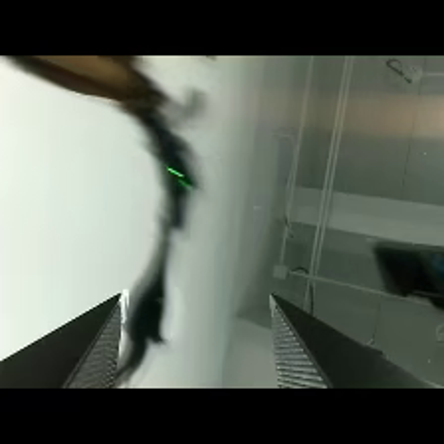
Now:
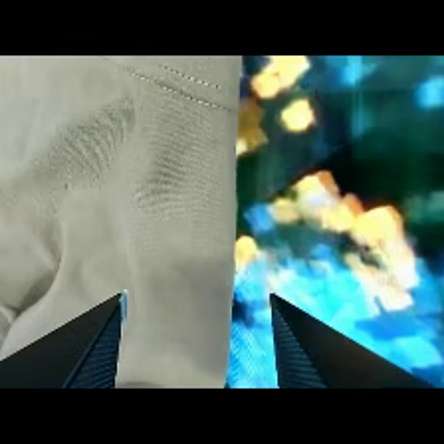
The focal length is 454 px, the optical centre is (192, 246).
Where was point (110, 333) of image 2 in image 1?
on the gripper
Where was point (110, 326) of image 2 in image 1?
on the gripper
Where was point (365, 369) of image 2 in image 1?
on the gripper
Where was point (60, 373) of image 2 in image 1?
on the gripper
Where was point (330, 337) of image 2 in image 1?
on the gripper
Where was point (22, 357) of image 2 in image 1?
on the gripper
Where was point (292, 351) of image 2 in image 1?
on the gripper
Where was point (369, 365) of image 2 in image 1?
on the gripper
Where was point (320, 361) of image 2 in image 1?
on the gripper
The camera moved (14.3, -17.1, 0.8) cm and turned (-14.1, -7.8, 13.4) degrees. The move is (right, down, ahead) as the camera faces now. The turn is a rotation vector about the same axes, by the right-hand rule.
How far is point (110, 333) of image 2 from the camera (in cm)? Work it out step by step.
Match in image 1: it moves with the camera, so can't triangulate
Depth by eye ≈ 17.0 cm
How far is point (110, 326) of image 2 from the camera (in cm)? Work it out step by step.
Match in image 1: it moves with the camera, so can't triangulate
Depth by eye ≈ 16.9 cm
